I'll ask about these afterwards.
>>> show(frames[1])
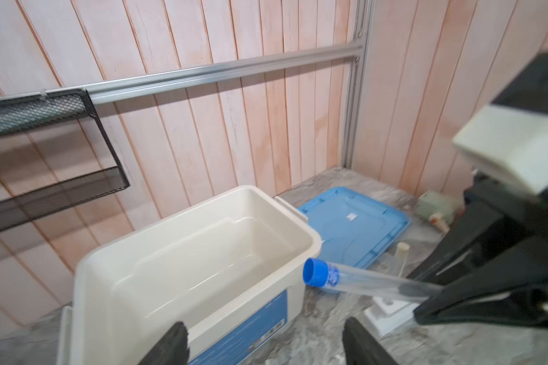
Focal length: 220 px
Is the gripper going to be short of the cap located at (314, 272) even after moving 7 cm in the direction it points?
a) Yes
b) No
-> b
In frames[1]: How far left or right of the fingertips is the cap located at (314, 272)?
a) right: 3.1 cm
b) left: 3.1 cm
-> a
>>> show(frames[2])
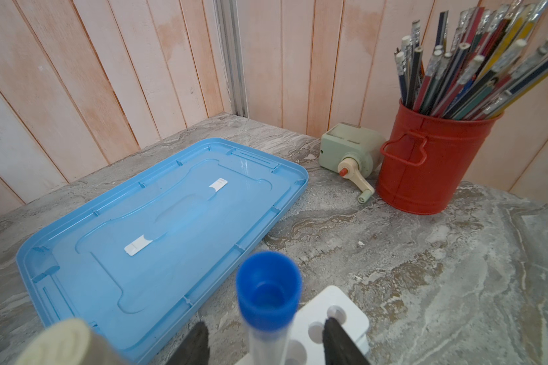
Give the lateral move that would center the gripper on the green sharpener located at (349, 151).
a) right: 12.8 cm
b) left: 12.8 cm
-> a
